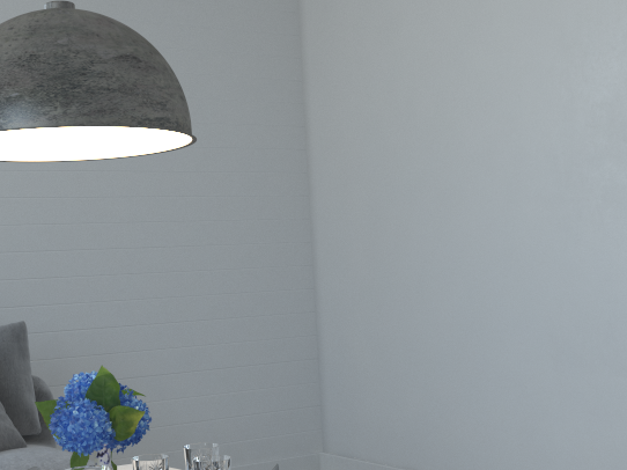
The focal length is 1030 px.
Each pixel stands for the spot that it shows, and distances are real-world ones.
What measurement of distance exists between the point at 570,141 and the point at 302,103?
217 cm

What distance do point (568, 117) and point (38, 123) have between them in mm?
3377

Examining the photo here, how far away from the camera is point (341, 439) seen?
6.37m

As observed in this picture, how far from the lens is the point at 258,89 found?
6.41m

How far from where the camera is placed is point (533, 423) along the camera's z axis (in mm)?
5121

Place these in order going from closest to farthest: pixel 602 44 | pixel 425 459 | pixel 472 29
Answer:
pixel 602 44 < pixel 472 29 < pixel 425 459

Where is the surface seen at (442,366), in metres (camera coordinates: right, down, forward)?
(0.69, 0.71, 5.63)

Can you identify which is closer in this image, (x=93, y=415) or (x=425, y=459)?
(x=93, y=415)

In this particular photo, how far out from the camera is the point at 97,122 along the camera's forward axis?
6.71ft

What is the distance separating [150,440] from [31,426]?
1.09 meters

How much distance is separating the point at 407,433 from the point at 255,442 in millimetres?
968

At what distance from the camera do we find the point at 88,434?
86.1 inches

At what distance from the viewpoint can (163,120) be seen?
216cm

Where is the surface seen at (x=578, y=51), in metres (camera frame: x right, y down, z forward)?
(1.21, -0.84, 4.84)

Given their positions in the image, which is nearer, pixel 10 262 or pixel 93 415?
pixel 93 415

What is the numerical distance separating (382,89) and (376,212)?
0.71 meters

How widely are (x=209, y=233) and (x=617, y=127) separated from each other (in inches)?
97.8

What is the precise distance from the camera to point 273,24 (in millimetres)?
6512

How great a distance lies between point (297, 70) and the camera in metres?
6.60

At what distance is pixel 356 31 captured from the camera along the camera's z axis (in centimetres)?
615

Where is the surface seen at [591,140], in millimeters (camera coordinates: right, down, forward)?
(1251, -427, 4798)

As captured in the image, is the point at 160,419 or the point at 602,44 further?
the point at 160,419

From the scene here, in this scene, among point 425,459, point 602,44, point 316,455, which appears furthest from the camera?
point 316,455
